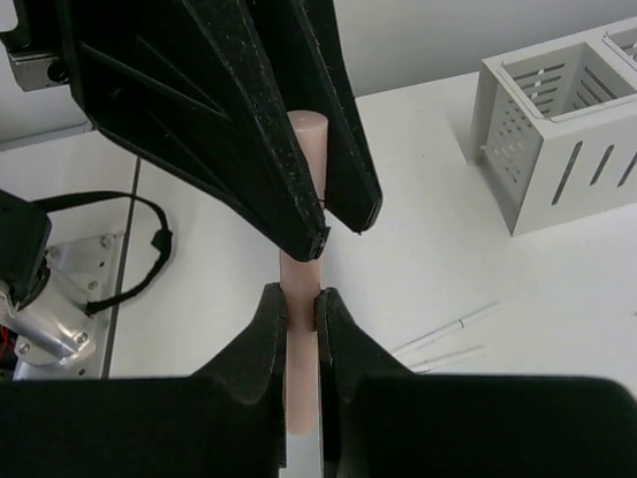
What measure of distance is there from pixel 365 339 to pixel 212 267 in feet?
1.273

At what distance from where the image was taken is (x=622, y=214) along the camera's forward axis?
0.432 metres

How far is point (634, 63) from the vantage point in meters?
0.363

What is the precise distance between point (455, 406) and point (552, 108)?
480 mm

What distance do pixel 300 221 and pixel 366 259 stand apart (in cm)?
34.4

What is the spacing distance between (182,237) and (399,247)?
0.236m

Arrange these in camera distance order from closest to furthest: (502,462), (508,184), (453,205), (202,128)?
(502,462)
(202,128)
(508,184)
(453,205)

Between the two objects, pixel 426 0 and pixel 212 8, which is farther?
pixel 426 0

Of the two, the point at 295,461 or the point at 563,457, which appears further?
the point at 295,461

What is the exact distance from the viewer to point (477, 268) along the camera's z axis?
42.3cm

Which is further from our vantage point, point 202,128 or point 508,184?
point 508,184

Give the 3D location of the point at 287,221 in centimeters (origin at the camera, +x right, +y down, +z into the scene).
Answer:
(-0.8, -0.4, 11.0)

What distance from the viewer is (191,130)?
121mm

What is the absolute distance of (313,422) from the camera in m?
0.165

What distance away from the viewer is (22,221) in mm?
349

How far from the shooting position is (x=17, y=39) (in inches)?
4.91

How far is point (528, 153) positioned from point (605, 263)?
12.9cm

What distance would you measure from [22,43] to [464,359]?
358 mm

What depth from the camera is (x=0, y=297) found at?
1.106 feet

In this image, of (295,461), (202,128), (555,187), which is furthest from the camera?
(555,187)

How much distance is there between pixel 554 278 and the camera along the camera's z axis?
1.330ft

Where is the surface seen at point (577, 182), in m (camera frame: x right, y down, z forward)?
(0.223, -0.049, 0.389)

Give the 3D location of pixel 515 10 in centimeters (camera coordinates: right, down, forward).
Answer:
(27.7, -32.1, 63.2)
